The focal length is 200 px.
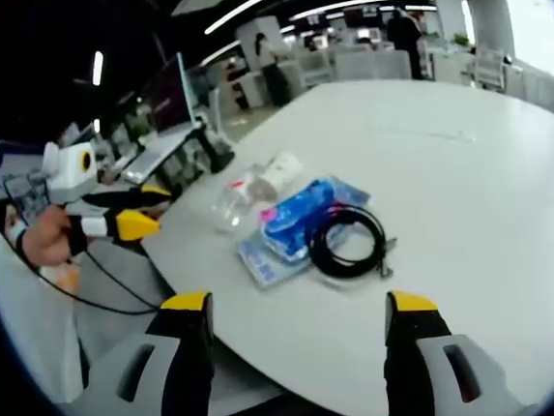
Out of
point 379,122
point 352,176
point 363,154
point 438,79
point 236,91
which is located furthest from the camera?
point 236,91

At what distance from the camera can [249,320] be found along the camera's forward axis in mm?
244

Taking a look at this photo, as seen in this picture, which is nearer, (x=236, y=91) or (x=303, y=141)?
(x=303, y=141)

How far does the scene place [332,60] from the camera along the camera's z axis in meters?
2.320

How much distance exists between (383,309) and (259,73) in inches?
163.62

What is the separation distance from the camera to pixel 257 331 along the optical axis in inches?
9.01

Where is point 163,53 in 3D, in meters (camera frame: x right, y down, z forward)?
(-0.423, -0.547, 0.497)

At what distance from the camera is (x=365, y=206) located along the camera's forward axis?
1.012ft

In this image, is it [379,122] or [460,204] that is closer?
[460,204]

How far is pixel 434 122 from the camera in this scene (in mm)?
400

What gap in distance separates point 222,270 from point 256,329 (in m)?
0.123

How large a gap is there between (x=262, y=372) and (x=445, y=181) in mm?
408

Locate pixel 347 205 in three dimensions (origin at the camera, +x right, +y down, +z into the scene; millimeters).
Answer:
(102, -3, 285)

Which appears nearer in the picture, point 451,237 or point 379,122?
point 451,237

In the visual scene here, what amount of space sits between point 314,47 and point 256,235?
10.462ft

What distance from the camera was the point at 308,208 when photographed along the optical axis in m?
0.299

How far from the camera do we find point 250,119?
3.469 metres

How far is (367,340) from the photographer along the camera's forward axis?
0.174 m

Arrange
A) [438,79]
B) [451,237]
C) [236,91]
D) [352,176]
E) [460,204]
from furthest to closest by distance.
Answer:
[236,91] → [438,79] → [352,176] → [460,204] → [451,237]

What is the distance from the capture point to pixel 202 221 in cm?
44.7

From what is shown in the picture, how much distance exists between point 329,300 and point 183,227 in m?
0.374

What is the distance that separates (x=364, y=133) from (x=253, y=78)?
384.8cm

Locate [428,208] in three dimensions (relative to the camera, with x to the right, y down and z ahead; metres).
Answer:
(0.233, 0.002, 0.254)
